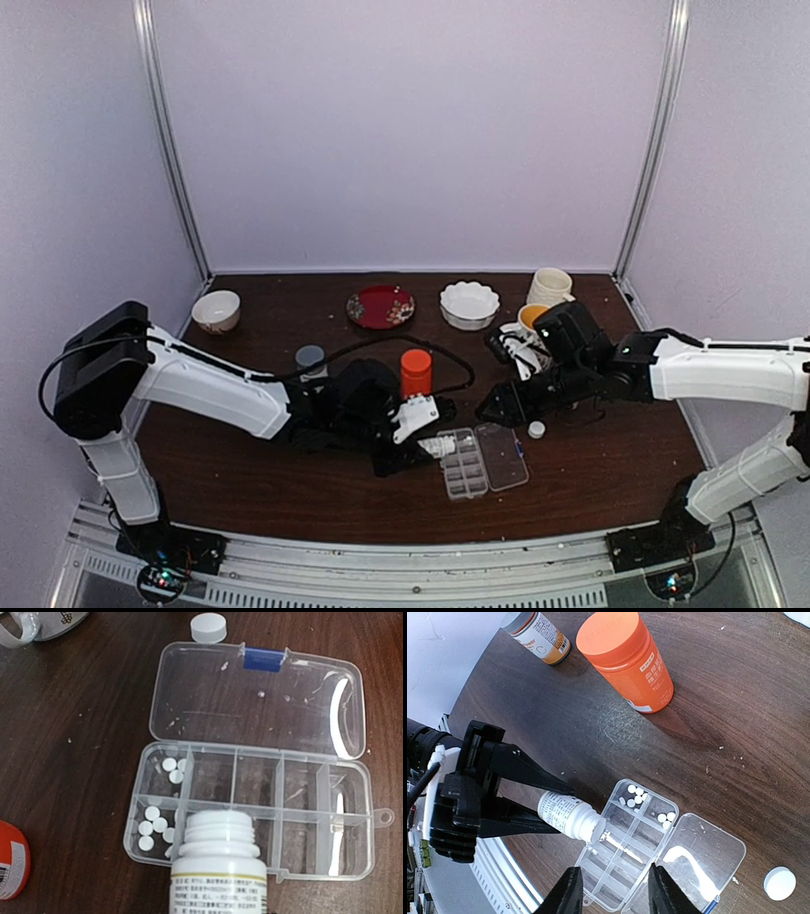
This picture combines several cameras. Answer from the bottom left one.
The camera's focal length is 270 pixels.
Work out how far the small white uncapped bottle at pixel (219, 899) is from the camera's viewpoint.
7.1 centimetres
Out of the surface at (8, 814) and the surface at (310, 886), which one is the farther away?
the surface at (8, 814)
The surface at (140, 691) — depth?
19.2 centimetres
How far off is the surface at (176, 621) from whoever took this picture?
22.7 centimetres
